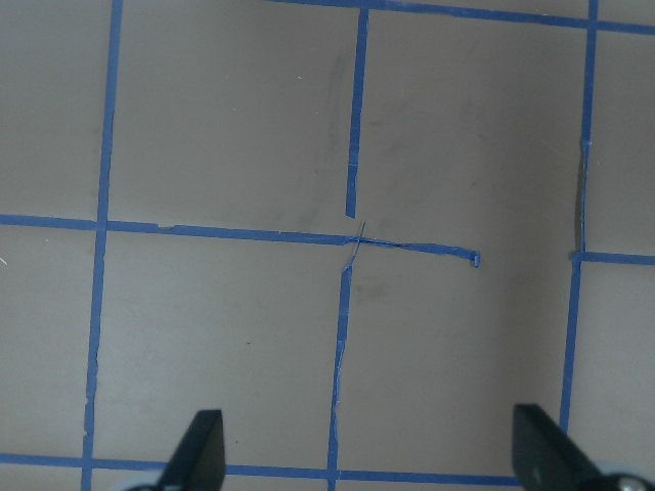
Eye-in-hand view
The actual distance between the surface at (409, 380) and the surface at (616, 266) is close to 244 millimetres.
Looking through the camera, the surface at (364, 469) is about 483 millimetres away.
The surface at (212, 305) has a depth from the camera of 472 millimetres.
The camera sees the surface at (616, 266) at a depth of 489 millimetres.
From the lens, the surface at (637, 437) is about 495 millimetres away.
The surface at (6, 316) appears at a camera distance of 463 millimetres.
By my estimate, the surface at (409, 380) is 483 millimetres from the camera.
